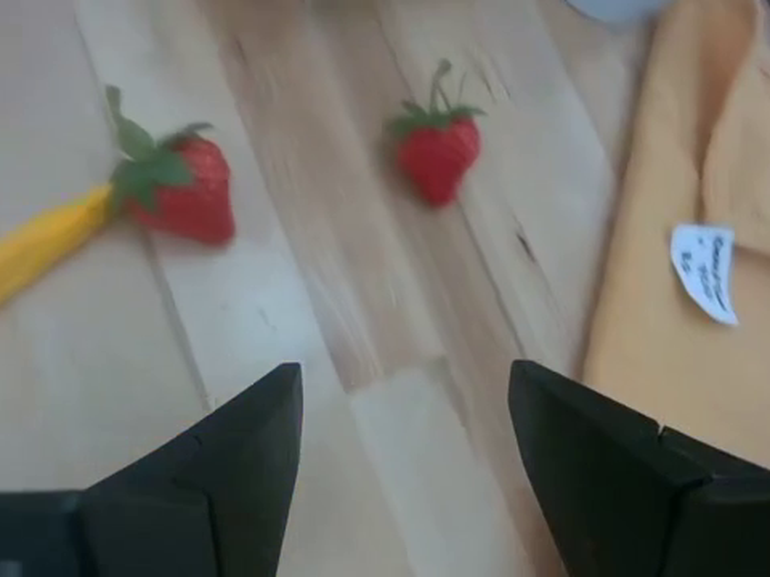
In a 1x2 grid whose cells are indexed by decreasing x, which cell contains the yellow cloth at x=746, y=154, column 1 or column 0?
column 0
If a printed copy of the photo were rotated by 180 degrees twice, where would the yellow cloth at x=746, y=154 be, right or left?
right
